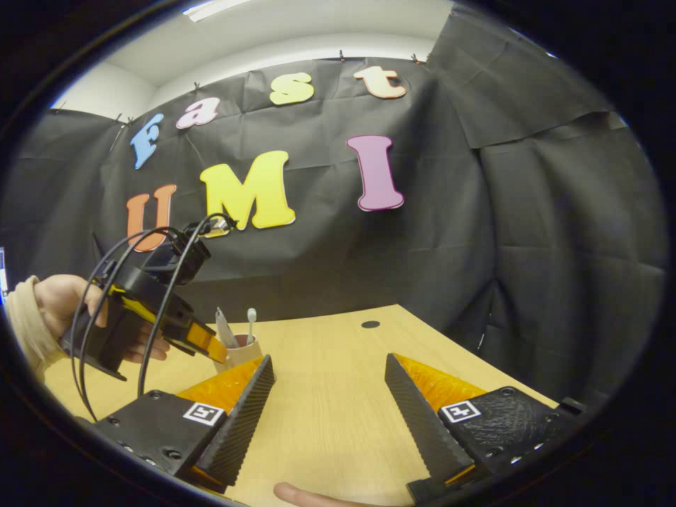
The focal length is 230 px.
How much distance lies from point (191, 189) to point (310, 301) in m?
0.672

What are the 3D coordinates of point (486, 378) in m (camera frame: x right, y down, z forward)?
(0.253, 0.235, 0.259)

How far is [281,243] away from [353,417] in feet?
1.933

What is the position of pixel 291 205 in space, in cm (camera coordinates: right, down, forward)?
(-14.9, -17.7, 71.0)

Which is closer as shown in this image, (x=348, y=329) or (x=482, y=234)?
(x=348, y=329)

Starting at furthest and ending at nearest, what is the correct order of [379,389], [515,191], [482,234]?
[482,234]
[515,191]
[379,389]

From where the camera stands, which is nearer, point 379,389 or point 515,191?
point 379,389

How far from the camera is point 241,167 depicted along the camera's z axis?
0.721 m

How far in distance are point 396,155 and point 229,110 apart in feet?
2.548

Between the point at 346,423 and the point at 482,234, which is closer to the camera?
the point at 346,423

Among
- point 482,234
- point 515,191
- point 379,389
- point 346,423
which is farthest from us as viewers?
point 482,234

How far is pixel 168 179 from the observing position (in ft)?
2.347

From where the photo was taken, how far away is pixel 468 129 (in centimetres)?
65.1

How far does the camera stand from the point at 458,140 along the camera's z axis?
682mm

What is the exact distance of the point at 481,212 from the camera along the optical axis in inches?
26.57

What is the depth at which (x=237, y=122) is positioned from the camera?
0.733m

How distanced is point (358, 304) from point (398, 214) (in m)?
0.359

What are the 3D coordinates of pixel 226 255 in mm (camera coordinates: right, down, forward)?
(-375, 5, 693)

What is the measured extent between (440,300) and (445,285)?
6.1 centimetres

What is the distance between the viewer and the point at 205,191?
0.713 metres

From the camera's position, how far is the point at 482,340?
2.382ft

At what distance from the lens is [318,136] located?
2.374 feet

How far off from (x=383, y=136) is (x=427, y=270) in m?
0.553
